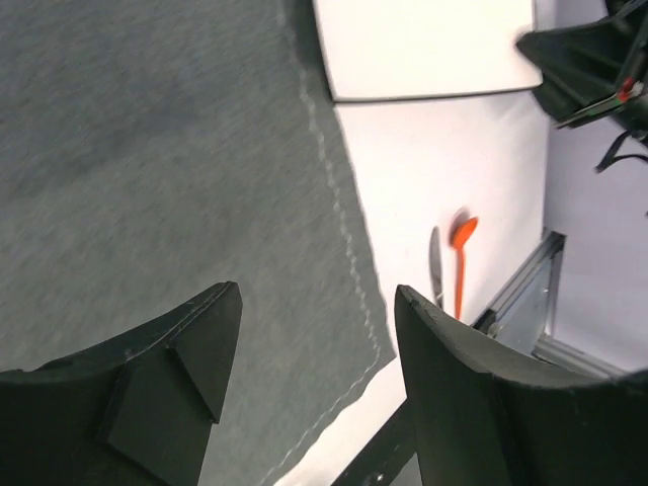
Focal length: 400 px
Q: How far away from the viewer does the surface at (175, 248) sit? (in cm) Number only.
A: 23.3
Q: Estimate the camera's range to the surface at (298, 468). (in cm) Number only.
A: 39.4
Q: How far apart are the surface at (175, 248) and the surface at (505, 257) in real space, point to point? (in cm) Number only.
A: 48.0
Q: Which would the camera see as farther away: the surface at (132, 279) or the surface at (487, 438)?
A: surface at (132, 279)
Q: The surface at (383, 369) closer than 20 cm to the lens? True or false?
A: False
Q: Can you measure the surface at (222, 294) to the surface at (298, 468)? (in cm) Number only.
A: 33.8
